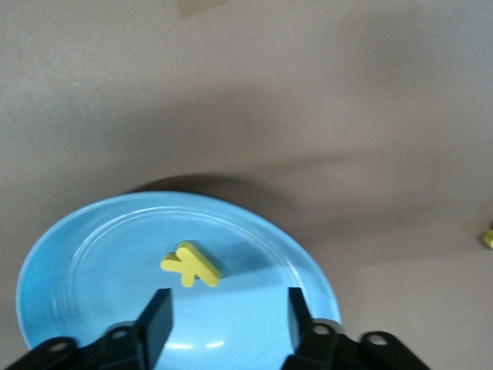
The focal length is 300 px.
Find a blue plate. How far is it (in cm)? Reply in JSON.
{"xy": [91, 274], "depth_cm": 18.7}
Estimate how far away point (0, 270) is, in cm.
19.9
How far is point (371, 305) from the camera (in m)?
0.20
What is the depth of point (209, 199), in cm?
15.0
